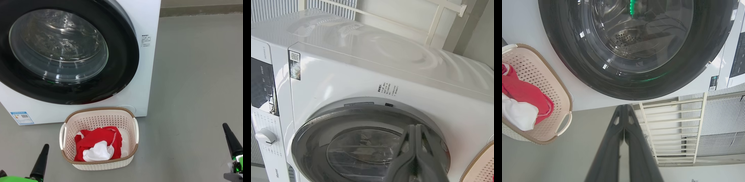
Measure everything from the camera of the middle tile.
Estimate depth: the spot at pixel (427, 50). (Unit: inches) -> 24.0 in.
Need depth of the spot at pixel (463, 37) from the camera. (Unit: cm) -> 98.6 cm from the camera.
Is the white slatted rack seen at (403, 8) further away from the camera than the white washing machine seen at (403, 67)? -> yes
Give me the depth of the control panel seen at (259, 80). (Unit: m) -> Approximately 0.466 m.
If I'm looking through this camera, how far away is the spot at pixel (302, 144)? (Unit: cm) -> Depth: 47.9 cm.
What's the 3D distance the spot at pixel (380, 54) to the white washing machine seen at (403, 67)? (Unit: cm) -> Around 7.7 cm, point to point.
